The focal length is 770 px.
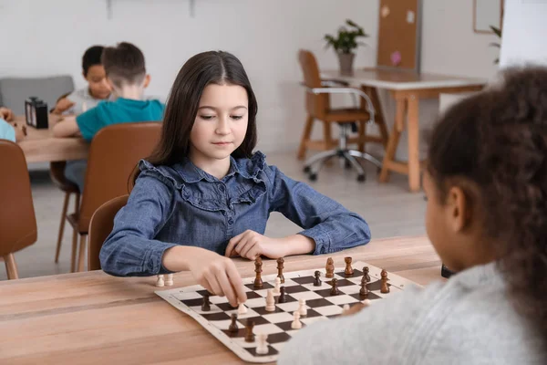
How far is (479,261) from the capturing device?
92 centimetres

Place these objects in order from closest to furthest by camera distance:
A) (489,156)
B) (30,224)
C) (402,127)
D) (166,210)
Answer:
(489,156), (166,210), (30,224), (402,127)

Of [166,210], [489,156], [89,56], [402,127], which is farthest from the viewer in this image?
[402,127]

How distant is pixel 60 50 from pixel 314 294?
5.52m

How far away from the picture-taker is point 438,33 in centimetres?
673

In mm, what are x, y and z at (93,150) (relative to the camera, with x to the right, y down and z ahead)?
(-703, -126, 3025)

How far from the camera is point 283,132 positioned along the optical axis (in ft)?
24.6

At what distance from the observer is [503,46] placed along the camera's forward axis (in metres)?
3.61

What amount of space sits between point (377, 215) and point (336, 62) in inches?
113

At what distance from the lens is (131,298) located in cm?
140

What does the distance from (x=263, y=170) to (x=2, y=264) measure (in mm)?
2462

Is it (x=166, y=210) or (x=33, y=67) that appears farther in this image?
(x=33, y=67)

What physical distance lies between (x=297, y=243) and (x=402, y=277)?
0.94 feet

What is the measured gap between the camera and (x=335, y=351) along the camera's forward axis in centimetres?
92

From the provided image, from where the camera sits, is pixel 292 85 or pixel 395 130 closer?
pixel 395 130

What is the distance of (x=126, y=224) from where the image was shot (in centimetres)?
163

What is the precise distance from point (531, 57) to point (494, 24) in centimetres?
272

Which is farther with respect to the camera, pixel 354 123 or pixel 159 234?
pixel 354 123

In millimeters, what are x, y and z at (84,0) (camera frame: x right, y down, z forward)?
(-1590, -1529, 6512)

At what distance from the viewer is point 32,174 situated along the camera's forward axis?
6219 millimetres

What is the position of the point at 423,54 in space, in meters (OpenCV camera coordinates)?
(1.34, -1.14, 6.91)

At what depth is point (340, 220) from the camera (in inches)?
72.7

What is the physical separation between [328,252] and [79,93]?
2922mm
